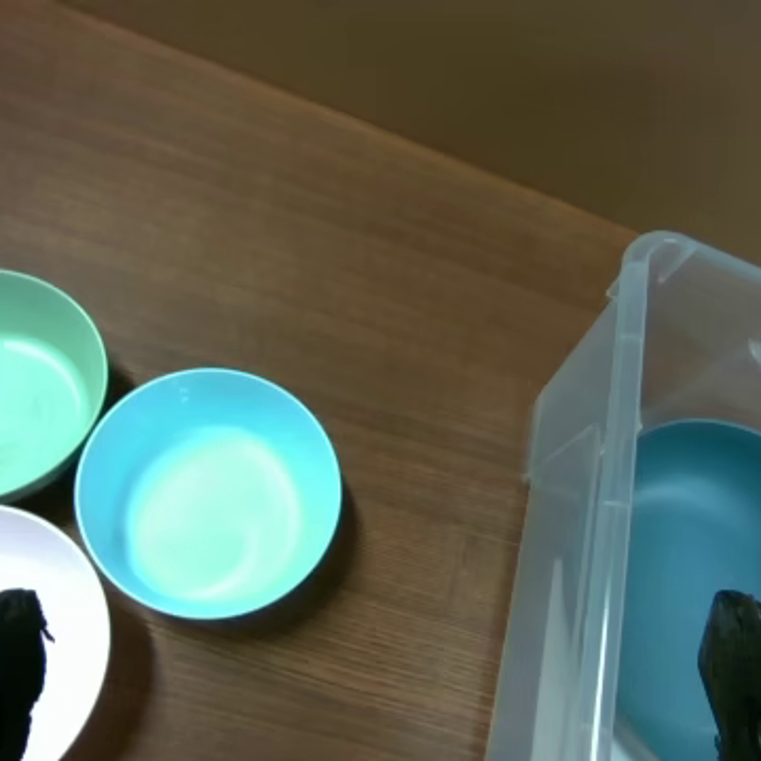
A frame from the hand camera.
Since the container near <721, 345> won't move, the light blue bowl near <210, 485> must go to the right in the image to meet it.
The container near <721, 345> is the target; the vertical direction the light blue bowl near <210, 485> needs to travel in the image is up.
